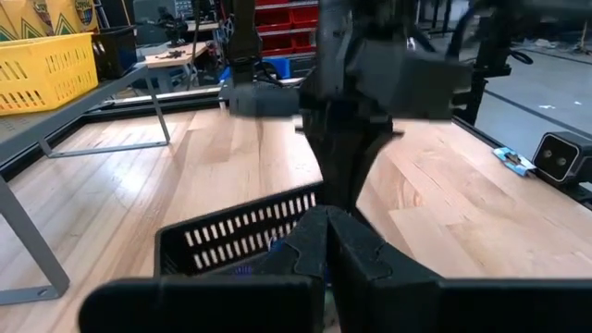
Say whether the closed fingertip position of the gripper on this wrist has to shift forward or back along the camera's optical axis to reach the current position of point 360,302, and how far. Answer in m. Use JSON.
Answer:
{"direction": "back", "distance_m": 0.043}

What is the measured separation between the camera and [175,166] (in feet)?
1.49

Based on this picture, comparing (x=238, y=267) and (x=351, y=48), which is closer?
(x=351, y=48)

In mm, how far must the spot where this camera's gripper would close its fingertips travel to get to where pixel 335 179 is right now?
129

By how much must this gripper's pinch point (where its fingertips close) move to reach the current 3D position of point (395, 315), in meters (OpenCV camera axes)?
(0.006, 0.005, -0.061)

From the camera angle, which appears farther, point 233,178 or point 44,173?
point 44,173

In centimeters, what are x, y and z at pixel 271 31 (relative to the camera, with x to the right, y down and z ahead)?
(-34.0, -173.3, 376.7)

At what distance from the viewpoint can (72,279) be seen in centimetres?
27.6

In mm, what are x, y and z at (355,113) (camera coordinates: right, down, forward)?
(42, -41, 219)

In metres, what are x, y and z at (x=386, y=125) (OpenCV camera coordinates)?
(0.067, -0.034, 0.229)

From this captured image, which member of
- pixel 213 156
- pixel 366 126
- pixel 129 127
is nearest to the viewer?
pixel 366 126

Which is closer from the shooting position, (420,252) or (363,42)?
(363,42)

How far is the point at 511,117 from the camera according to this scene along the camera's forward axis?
245.5 cm

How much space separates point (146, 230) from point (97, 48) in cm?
23.2

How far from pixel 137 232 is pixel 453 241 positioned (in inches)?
12.83

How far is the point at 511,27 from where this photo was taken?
0.66 metres

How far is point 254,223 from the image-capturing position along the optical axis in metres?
0.27

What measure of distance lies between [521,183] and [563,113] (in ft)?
9.34

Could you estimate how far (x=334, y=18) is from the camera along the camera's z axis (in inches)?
7.86

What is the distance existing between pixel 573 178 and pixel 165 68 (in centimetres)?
222.0

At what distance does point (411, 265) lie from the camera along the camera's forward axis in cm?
6.3

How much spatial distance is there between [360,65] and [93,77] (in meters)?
0.33

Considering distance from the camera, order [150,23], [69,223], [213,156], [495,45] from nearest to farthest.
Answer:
1. [69,223]
2. [213,156]
3. [495,45]
4. [150,23]

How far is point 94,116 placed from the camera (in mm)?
669

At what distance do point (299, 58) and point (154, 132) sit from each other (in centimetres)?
339.4

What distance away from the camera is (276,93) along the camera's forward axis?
187mm

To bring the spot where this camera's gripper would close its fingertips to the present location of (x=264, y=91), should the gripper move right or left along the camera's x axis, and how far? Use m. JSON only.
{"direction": "left", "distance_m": 0.031}
